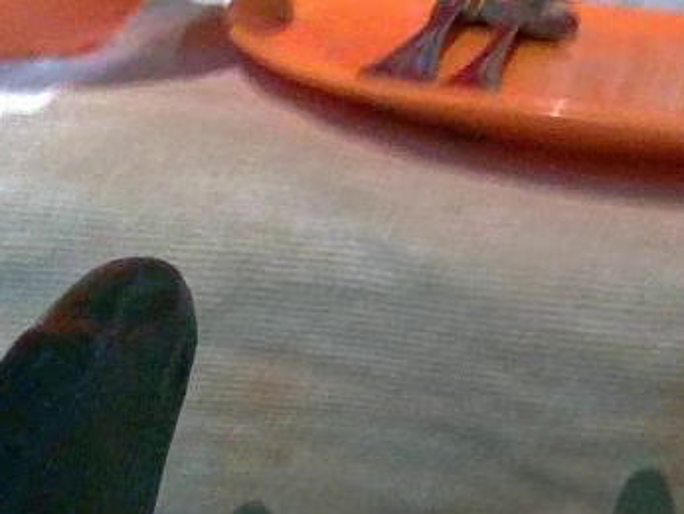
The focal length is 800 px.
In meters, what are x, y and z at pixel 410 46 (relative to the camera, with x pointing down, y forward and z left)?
(-0.065, 0.244, -0.021)

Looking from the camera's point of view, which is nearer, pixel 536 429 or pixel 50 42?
pixel 536 429

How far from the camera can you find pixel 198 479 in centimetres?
15.7

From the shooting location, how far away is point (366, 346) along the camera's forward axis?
14.0 cm

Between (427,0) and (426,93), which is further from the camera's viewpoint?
(427,0)

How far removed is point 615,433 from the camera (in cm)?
14.0

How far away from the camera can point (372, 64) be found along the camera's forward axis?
23.3 cm

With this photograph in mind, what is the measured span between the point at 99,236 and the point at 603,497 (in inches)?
4.06

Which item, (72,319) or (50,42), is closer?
(72,319)

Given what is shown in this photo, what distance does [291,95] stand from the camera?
214mm

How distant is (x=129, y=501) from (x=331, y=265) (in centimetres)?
6.5

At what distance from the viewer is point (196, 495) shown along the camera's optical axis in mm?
159

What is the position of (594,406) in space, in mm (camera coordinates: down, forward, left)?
(26, 138, -44)

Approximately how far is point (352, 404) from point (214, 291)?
3.2cm

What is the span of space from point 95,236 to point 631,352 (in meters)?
0.094

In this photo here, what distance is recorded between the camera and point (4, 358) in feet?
0.244

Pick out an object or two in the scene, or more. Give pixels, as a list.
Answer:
- plate (607, 80)

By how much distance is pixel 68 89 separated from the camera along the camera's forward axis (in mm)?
205
